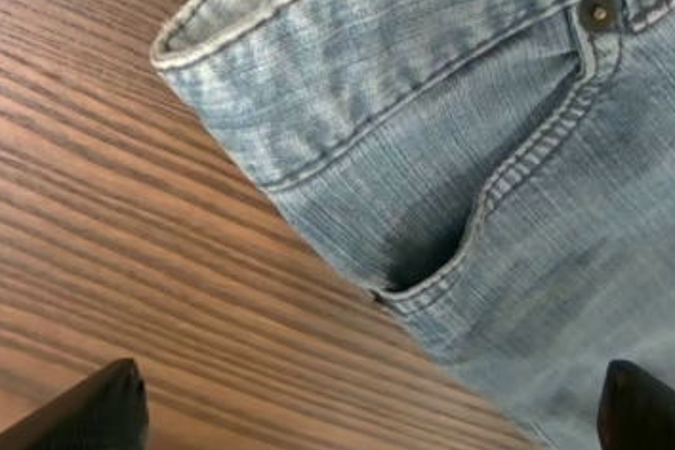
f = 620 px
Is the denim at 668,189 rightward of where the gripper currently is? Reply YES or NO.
YES.
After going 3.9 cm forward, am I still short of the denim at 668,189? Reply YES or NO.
YES.
